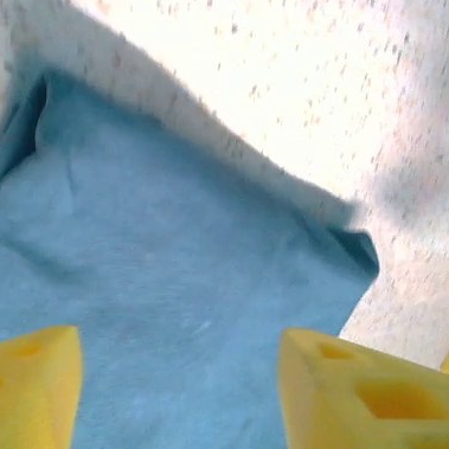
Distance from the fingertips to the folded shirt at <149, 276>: 8.1 centimeters.
